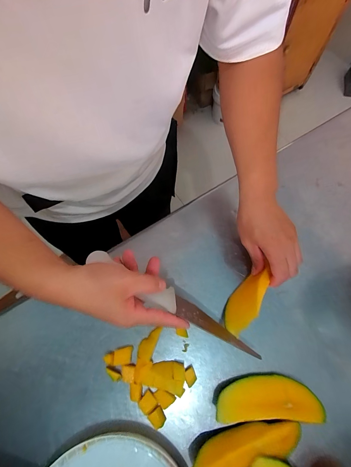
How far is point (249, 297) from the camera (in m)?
0.312
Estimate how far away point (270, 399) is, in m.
0.285
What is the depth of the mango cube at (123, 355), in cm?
32.7
